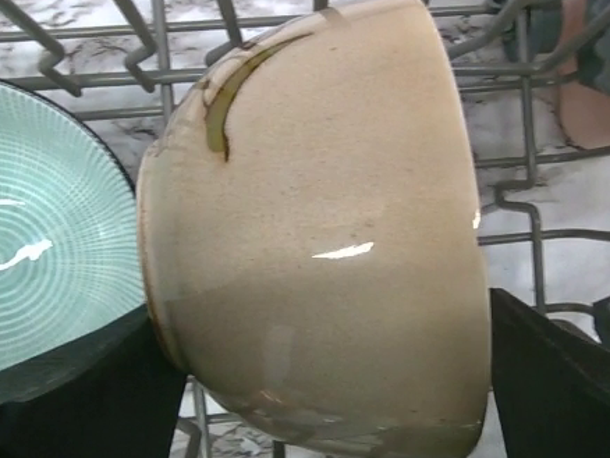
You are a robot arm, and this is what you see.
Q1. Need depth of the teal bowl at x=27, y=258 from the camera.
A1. 186 mm

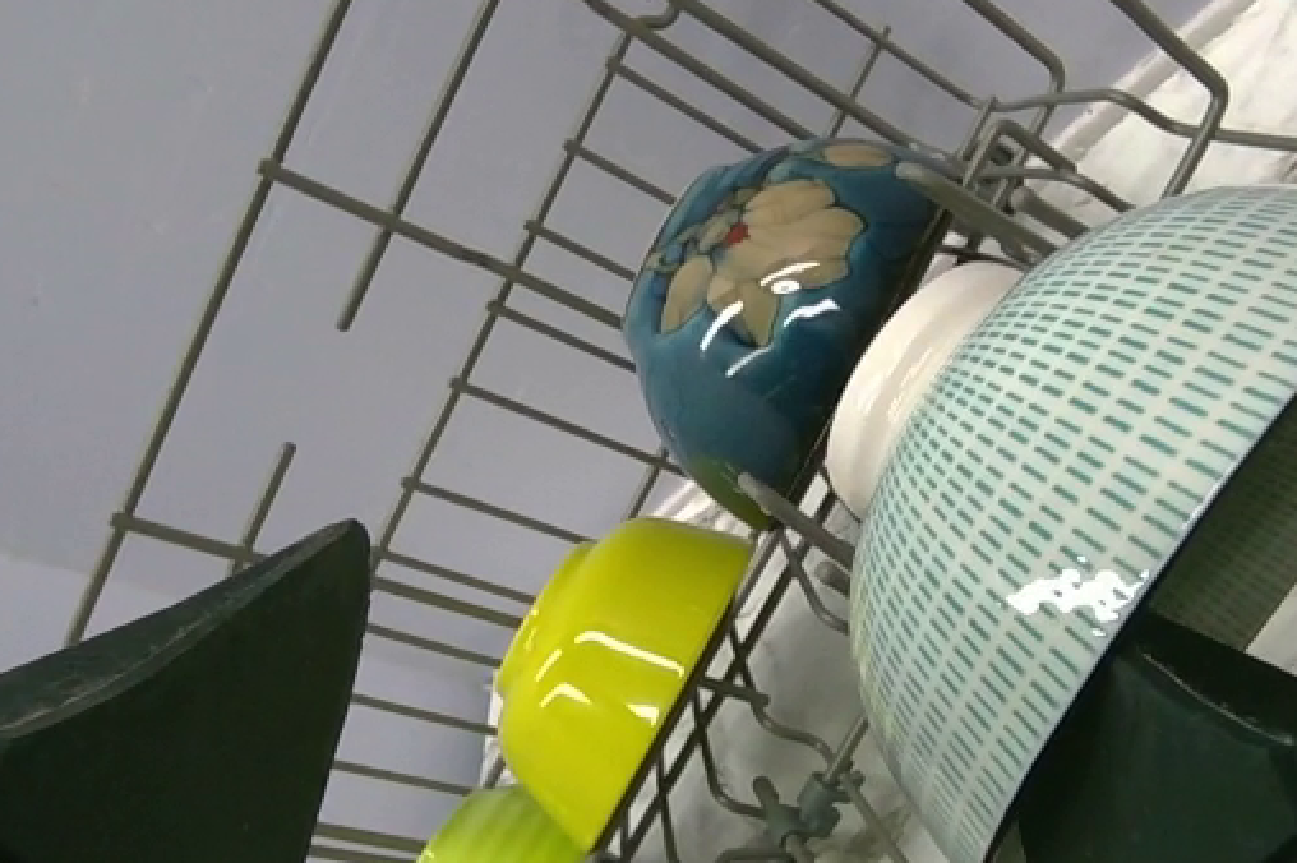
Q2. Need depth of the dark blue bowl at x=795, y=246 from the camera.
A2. 254 mm

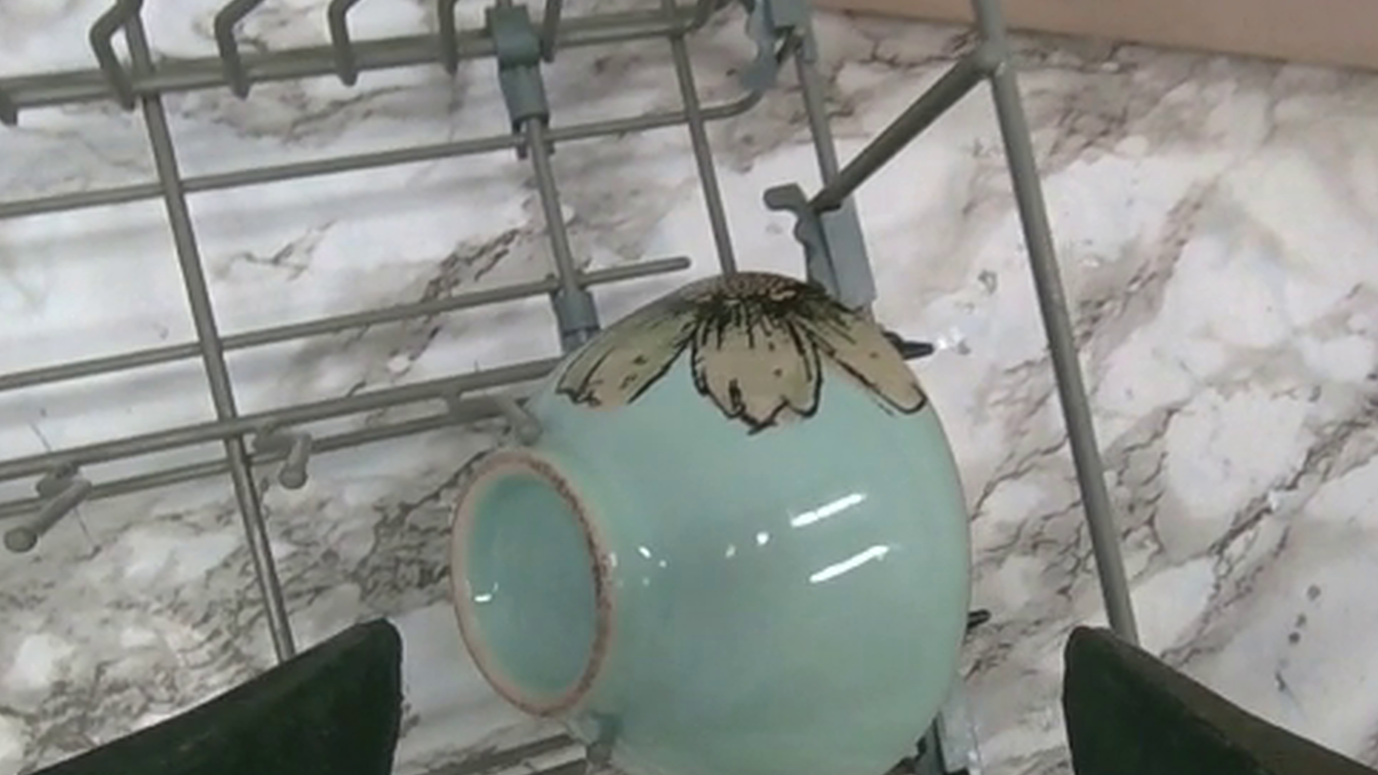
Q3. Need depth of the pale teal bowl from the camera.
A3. 201 mm

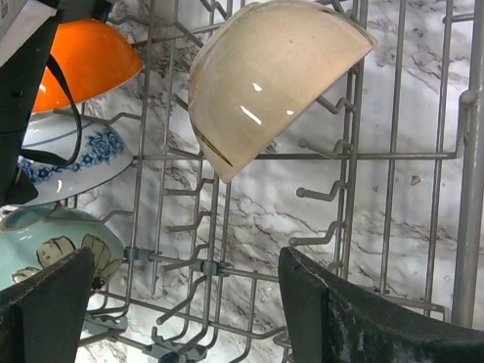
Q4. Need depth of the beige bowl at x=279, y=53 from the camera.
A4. 180 mm

